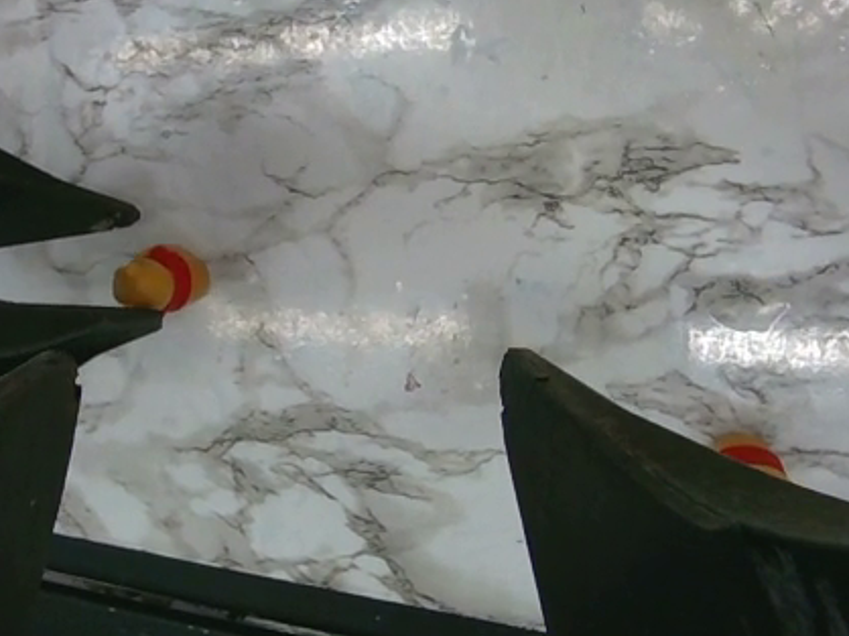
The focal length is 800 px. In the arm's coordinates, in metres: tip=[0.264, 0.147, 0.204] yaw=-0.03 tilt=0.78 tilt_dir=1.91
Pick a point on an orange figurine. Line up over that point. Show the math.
Orange figurine: pixel (165, 279)
Where the gripper would land: (462, 240)
Error right in the picture ≈ -0.119 m
Error up in the picture ≈ -0.016 m
Picture right, in the arm's axes = (cos(yaw), sin(yaw)) = (cos(-0.03), sin(-0.03)) = (1.000, -0.030)
Picture up, in the arm's axes = (-sin(yaw), cos(yaw)) = (0.030, 1.000)
Move = error right × picture right + error up × picture up = -0.119 × (1.000, -0.030) + (-0.016) × (0.030, 1.000) = (-0.119, -0.012) m
Target = tip + move = (0.264, 0.147) + (-0.119, -0.012) = (0.145, 0.135) m
Distance to move = √((-0.119)² + (-0.012)²) = 0.120 m
Lined up to begin with (within 0.02 m)? 0.120 ≥ 0.02, so no
